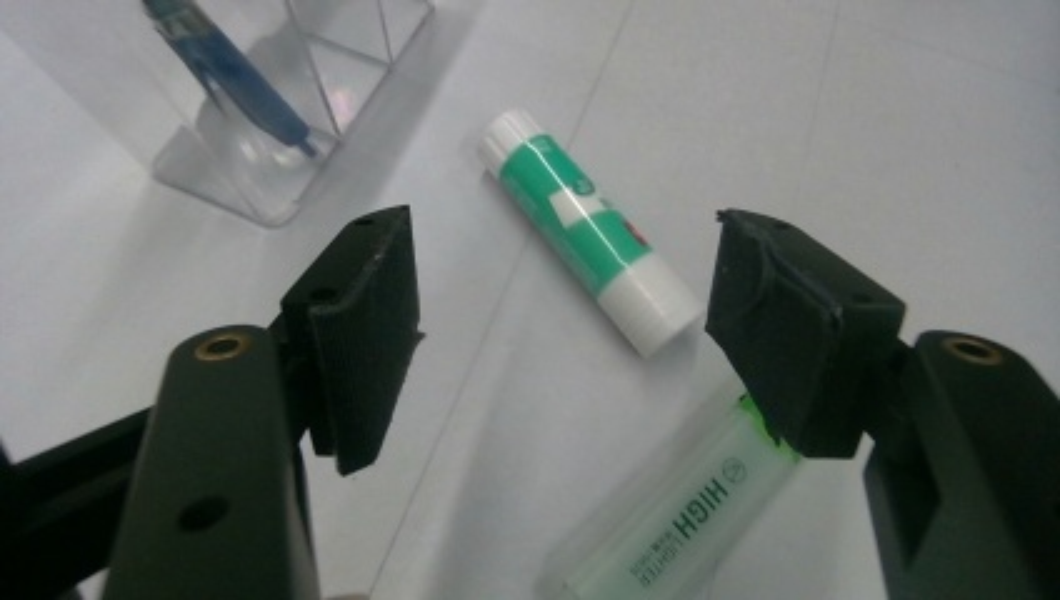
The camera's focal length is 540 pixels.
the green-and-white glue stick at x=648, y=303 end-to-end length: 9.3cm
depth reading for the green-and-white glue stick at x=648, y=303: 16.8cm
depth at the blue pen at x=218, y=66: 13.8cm
est. distance the green-and-white glue stick at x=648, y=303 to the blue pen at x=218, y=66: 13.5cm
gripper opening for the green-and-white glue stick at x=648, y=303: 2.2cm
